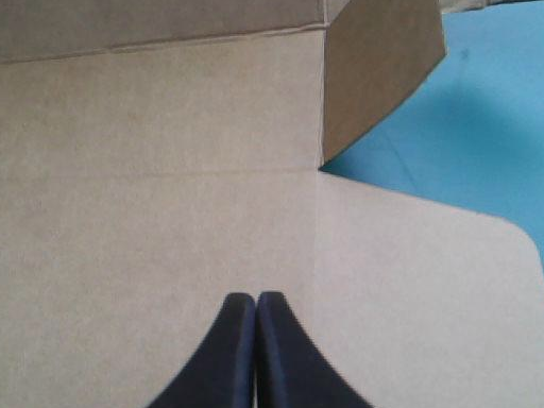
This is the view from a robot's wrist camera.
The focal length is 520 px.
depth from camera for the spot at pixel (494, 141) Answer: 0.325 m
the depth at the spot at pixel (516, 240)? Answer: 0.285 m
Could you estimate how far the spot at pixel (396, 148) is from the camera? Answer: 0.323 m
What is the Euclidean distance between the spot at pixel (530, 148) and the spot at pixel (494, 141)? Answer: 0.020 m
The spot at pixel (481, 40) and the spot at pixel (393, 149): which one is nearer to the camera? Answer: the spot at pixel (393, 149)
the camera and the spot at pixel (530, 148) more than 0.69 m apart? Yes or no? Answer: no
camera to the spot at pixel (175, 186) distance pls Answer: 0.305 m
